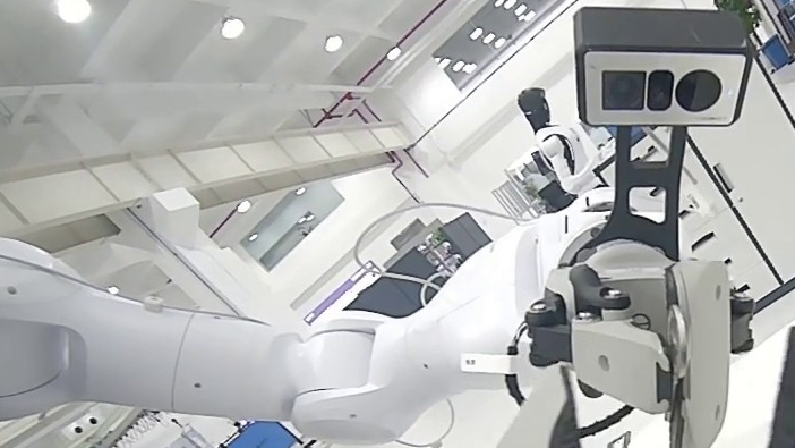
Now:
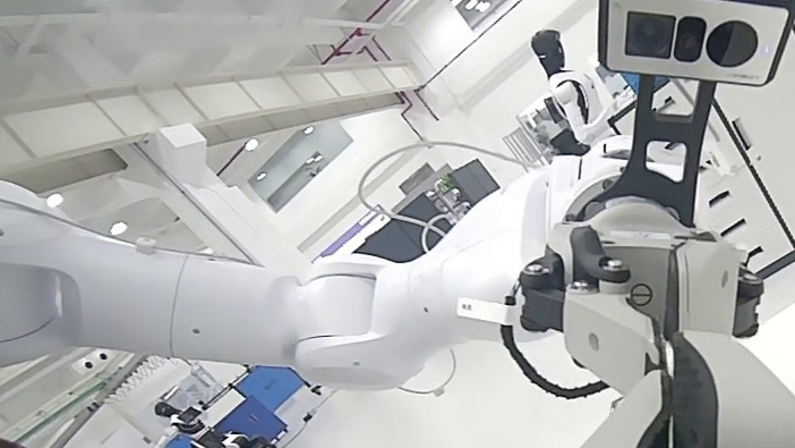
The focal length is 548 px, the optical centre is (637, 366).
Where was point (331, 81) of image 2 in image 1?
[322, 143]
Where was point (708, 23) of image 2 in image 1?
[675, 74]
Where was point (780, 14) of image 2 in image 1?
[739, 59]
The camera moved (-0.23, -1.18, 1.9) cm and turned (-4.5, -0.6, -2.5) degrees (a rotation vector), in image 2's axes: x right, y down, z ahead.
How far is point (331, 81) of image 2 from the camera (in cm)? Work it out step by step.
In image 1: (322, 143)
Lens distortion: too large to triangulate
Depth ~ 556.9 cm
